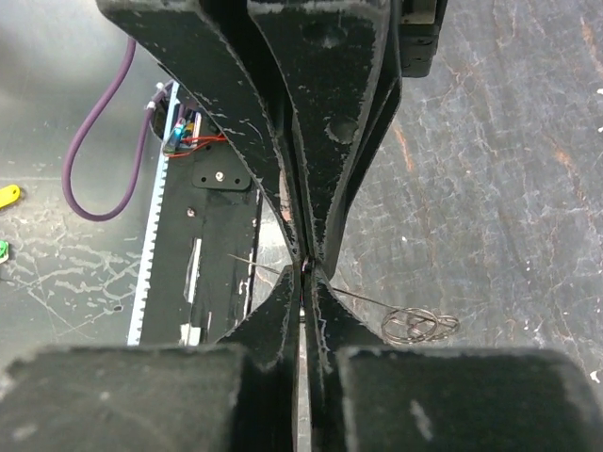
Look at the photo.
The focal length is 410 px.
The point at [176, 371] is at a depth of 3 cm.
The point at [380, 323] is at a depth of 42 cm.
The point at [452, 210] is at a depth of 44 cm.
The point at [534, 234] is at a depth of 43 cm.
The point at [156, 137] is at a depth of 50 cm.
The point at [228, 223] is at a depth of 46 cm.
